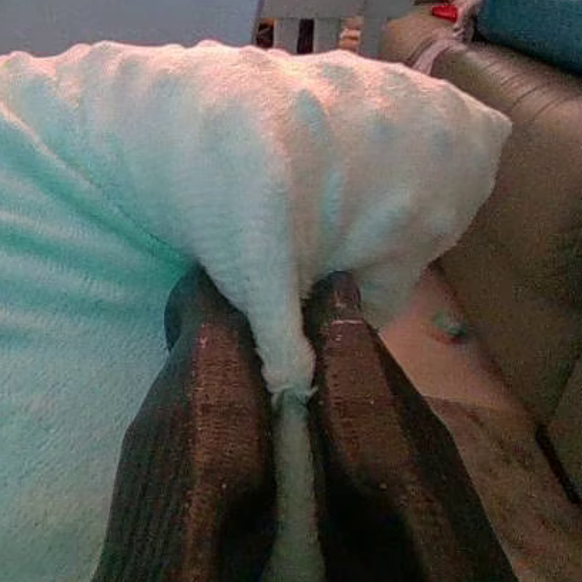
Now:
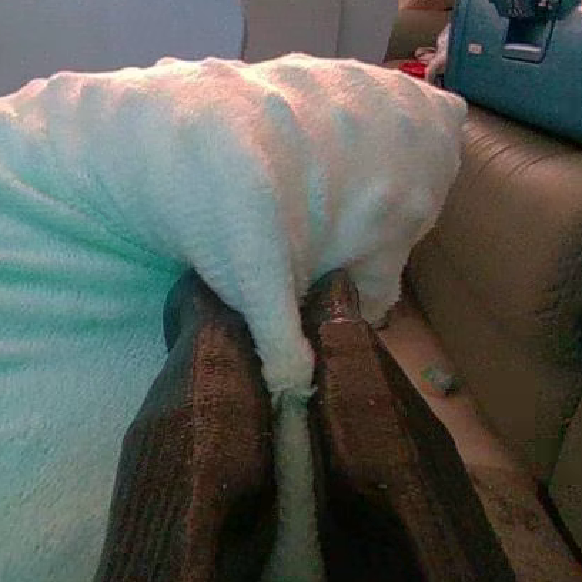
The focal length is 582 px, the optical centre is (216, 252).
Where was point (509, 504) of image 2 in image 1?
[508, 443]
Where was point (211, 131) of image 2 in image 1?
moved
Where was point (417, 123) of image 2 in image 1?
moved
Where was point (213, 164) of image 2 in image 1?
moved
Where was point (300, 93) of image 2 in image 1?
moved
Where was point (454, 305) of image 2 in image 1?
[469, 249]
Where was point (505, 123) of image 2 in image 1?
[538, 64]
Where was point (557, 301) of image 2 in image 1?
[574, 240]
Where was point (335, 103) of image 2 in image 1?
moved
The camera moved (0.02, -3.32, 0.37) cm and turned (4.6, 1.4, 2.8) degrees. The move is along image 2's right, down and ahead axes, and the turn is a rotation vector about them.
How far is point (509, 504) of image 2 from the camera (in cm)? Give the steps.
Same point in image 1: (508, 443)
Lens distortion: small
Without the rotation = (508, 443) rotated by (-4.6, -1.4, -2.8) degrees = (509, 479)
Disparity in y = 479 − 504 = -25 px
Pixels from centre = 479 − 252 = 227 px
Depth = (focal length × move down − pixels from centre × move ahead) / disparity = (582 × (-3.32) − 227 × 0.37) / (-25) = (-1932.24 − 83.99) / (-25) = -2016.23 / (-25) = 80.6 cm
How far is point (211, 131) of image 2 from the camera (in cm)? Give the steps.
Same point in image 1: it moved, so can't triangulate
Estimated depth ≈ 8.8 cm
